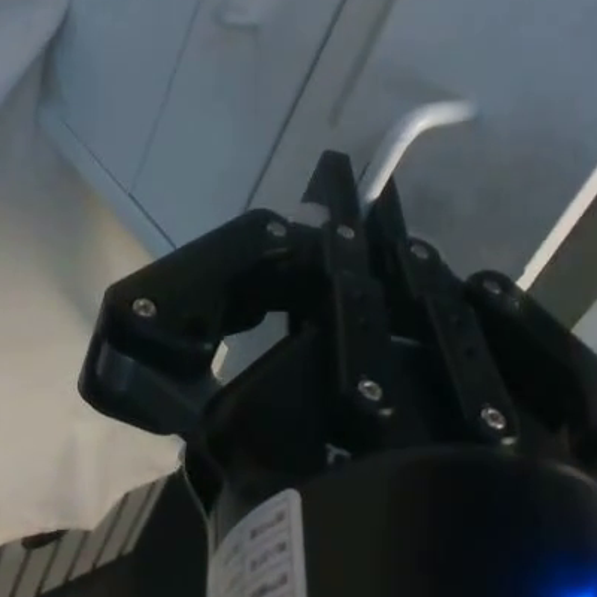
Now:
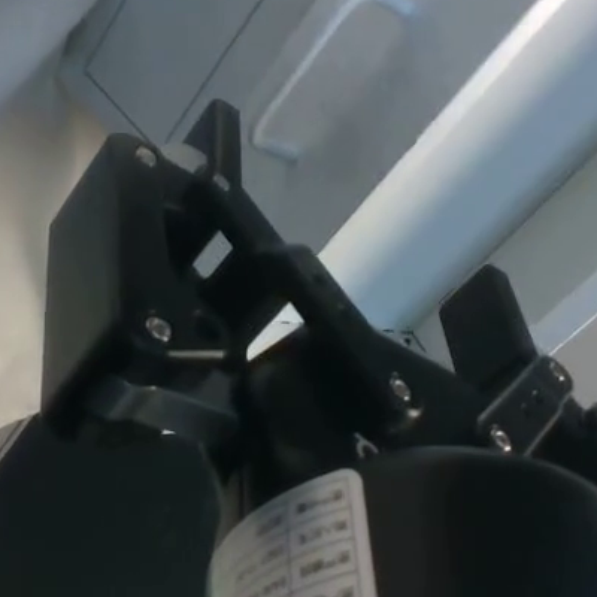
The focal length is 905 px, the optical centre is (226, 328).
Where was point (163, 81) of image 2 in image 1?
[122, 115]
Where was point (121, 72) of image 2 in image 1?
[87, 111]
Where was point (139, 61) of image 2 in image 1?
[100, 97]
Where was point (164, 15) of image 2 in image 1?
[114, 41]
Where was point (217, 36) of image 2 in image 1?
[161, 55]
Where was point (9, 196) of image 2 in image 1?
[33, 256]
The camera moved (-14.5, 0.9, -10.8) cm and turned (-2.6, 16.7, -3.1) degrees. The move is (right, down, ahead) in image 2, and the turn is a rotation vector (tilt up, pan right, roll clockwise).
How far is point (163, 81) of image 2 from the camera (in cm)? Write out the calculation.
In image 1: (122, 115)
Lens distortion: small
With the camera's turn undone = (122, 115) rotated by (2.6, -16.7, 3.1) degrees = (-152, 39)
Shift in x = -152 - 163 = -315 px
Pixels from centre = -152 - 226 = -378 px
Depth = (focal length * move right - pixels from centre * move ahead) / shift = (905 * (-14.5) - (-378) * (-10.8)) / (-315) = (-13122.5 - 4082.4) / (-315) = -17204.9 / (-315) = 54.6 cm
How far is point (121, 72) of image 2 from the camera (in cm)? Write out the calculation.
In image 1: (87, 111)
Lens distortion: small
With the camera's turn undone = (87, 111) rotated by (2.6, -16.7, 3.1) degrees = (-193, 29)
Shift in x = -193 - 121 = -314 px
Pixels from centre = -193 - 226 = -419 px
Depth = (focal length * move right - pixels from centre * move ahead) / shift = (905 * (-14.5) - (-419) * (-10.8)) / (-314) = (-13122.5 - 4525.2) / (-314) = -17647.7 / (-314) = 56.2 cm
